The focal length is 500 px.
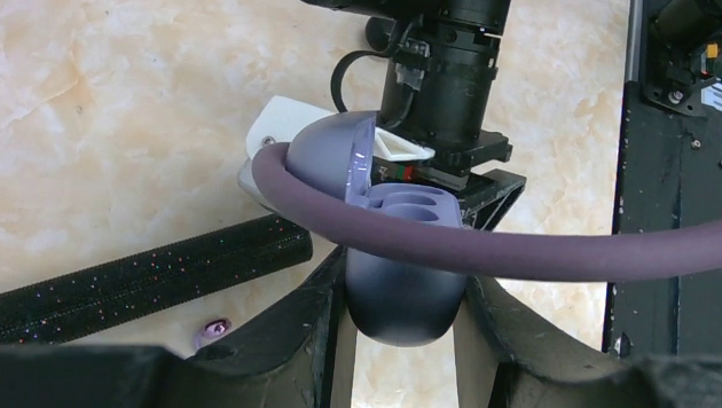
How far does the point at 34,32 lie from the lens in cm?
38.6

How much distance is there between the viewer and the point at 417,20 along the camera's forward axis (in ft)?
0.74

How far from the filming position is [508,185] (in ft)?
0.91

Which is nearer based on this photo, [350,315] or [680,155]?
[350,315]

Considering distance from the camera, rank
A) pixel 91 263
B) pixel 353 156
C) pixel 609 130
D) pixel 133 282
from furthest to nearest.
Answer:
pixel 609 130
pixel 91 263
pixel 133 282
pixel 353 156

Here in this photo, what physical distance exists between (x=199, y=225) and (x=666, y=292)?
15.43 inches

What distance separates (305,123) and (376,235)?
126 mm

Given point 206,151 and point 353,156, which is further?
point 206,151

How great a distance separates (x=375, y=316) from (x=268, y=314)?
0.90 inches

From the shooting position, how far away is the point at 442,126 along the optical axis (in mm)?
247

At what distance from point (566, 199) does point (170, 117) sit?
335 mm

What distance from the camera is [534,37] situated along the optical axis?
483 millimetres

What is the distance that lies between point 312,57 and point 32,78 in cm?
20.4

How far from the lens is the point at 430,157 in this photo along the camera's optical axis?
0.24 meters

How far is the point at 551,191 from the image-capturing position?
1.405 feet

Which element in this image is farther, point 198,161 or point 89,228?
point 198,161

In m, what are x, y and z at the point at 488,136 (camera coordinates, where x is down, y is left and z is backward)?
(-0.038, -0.073, -0.277)

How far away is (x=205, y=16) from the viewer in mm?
418

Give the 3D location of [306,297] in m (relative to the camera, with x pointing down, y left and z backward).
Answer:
(0.019, 0.011, -0.103)

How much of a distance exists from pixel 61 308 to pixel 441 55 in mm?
254

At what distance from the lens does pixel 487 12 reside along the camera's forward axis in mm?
228

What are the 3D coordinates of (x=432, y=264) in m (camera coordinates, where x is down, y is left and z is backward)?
(0.011, -0.013, -0.092)

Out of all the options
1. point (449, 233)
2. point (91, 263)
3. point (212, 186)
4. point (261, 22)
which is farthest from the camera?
point (261, 22)
